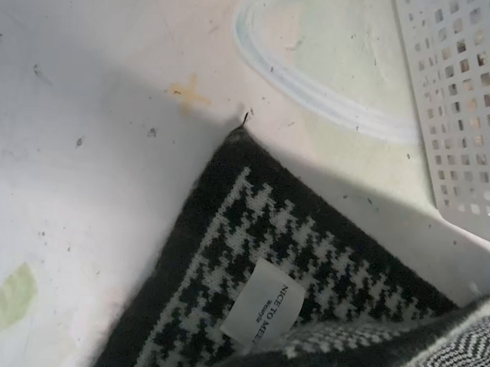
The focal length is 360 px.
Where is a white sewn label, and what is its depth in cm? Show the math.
Pixel: (263, 303)
Opposite edges: (239, 294), (293, 324)
Size in pixels = sqrt((293 - 239)^2 + (324 - 294)^2) = 62 px
Actual size: about 4.2 cm
Distance = focal length * actual size / size in pixels = 360 * 4.2 / 62 = 24.4 cm
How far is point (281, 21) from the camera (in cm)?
22.8
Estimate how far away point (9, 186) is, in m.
0.18
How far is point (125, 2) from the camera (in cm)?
19.3
